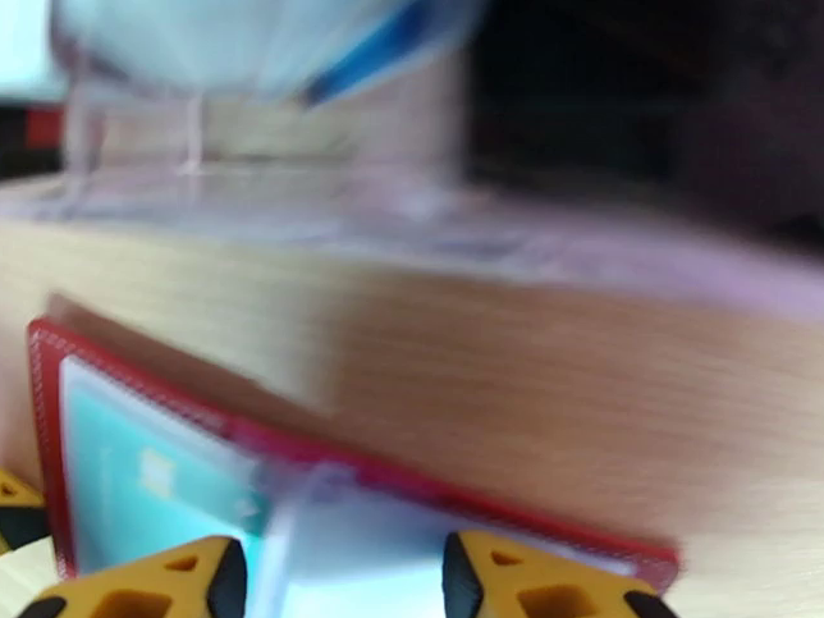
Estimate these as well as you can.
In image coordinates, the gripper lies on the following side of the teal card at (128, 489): right.
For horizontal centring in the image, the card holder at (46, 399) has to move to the right.
